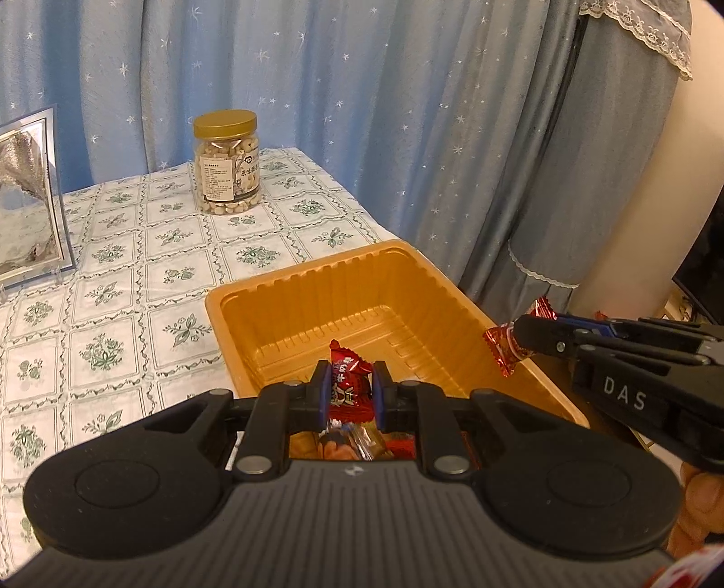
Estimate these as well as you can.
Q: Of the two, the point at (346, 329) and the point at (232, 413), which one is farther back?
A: The point at (346, 329)
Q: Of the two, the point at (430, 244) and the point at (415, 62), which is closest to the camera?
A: The point at (415, 62)
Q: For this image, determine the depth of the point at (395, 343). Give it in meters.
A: About 0.333 m
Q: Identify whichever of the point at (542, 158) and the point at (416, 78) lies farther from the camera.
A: The point at (542, 158)
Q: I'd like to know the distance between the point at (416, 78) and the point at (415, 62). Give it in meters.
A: About 0.042 m
